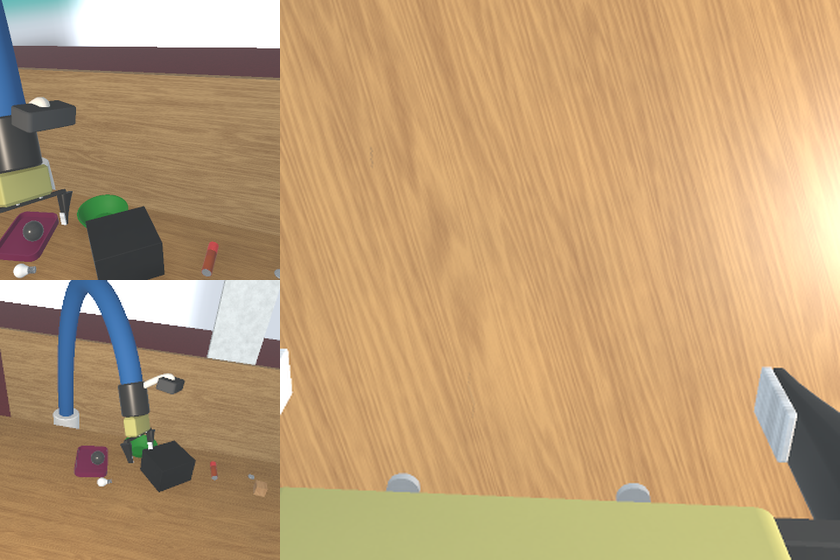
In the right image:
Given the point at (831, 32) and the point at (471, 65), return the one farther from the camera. point at (831, 32)
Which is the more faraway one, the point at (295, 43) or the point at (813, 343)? point at (813, 343)
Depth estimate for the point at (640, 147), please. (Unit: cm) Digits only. 33.9
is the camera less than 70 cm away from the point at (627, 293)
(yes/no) yes
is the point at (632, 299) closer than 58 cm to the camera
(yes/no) yes
